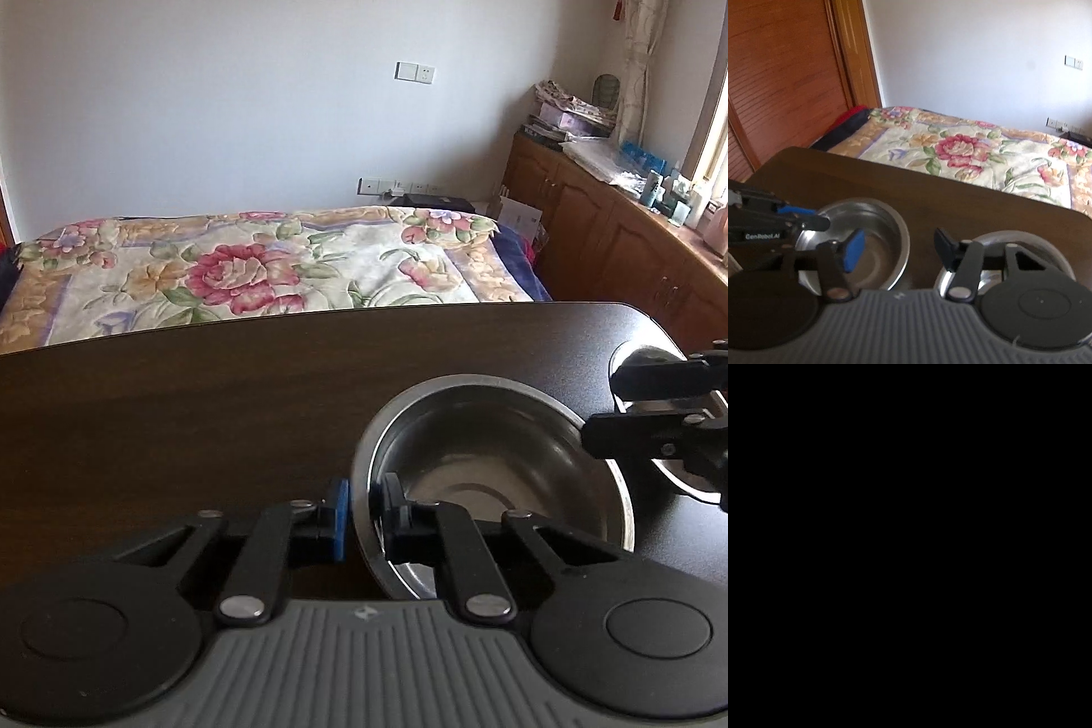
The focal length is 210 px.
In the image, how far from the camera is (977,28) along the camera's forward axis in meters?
1.296

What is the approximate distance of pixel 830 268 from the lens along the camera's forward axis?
6.8cm

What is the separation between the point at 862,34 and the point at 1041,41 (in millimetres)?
1662

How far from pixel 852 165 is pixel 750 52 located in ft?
2.604

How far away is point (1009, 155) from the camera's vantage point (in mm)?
896

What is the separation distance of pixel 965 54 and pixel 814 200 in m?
1.786

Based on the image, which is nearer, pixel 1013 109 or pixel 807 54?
pixel 807 54

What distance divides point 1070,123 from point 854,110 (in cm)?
178.5

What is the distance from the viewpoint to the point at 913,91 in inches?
79.64

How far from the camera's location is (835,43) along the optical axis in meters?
0.915

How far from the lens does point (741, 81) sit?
0.561m

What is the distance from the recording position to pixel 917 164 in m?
0.904

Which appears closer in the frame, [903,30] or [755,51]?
[755,51]

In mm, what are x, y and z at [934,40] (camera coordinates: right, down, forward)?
(235, -1279, 1543)

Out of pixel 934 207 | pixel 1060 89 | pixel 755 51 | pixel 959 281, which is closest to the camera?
pixel 959 281

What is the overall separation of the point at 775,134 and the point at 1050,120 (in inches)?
80.06

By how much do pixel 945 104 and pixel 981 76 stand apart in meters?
0.478

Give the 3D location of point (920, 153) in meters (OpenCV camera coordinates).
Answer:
(0.050, -0.133, 0.966)

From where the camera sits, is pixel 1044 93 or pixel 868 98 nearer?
pixel 1044 93

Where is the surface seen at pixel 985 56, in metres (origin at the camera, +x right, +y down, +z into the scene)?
(0.652, -1.062, 1.439)

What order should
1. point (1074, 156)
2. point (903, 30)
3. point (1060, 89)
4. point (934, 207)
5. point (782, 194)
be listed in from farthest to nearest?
point (903, 30) > point (1060, 89) > point (1074, 156) > point (782, 194) > point (934, 207)

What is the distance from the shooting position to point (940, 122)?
3.893 feet

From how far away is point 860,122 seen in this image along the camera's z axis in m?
1.158
